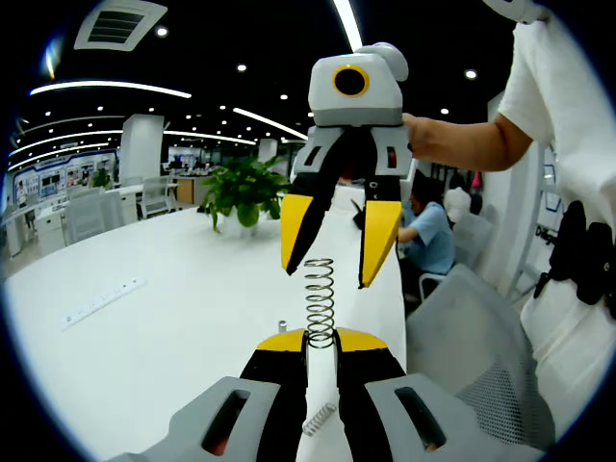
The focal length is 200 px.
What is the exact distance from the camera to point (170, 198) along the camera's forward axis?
2469 mm

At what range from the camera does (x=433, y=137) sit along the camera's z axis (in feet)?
0.673

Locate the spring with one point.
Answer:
(320, 299)

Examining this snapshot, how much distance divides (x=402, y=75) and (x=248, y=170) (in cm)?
60.7

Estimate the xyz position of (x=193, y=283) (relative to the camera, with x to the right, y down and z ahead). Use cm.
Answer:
(-29.0, 11.5, 41.2)

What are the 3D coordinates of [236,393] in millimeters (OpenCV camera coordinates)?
(-27, 54, 50)

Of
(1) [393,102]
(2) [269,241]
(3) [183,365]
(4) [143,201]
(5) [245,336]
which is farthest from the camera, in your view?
(4) [143,201]

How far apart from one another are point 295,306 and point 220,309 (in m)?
0.152

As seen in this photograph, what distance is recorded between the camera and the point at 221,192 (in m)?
0.635

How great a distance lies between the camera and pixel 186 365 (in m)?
0.210

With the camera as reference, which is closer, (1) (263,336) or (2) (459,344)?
(2) (459,344)

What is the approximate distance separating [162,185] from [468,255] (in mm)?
3558

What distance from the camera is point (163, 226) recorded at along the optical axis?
0.747 metres

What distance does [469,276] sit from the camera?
0.278 metres

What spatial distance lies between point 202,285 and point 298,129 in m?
6.086

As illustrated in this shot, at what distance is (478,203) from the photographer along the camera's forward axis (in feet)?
6.841

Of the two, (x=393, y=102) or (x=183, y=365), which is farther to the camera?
(x=183, y=365)

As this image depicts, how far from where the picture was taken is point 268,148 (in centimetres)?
555.7
